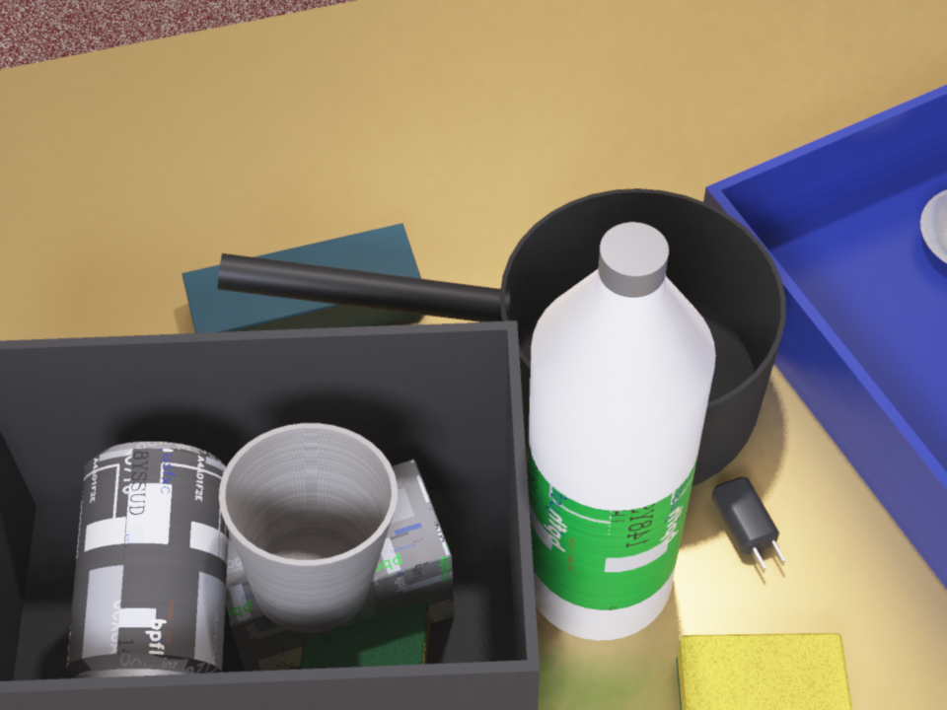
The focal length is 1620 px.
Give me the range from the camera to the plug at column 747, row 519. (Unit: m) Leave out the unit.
0.966
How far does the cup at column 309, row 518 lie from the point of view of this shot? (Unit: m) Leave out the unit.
0.878
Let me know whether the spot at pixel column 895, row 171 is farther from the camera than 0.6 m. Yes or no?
yes
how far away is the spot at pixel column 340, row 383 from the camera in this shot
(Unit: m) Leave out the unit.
0.896
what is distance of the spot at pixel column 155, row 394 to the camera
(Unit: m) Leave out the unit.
0.899
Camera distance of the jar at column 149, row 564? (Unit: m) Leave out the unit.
0.814
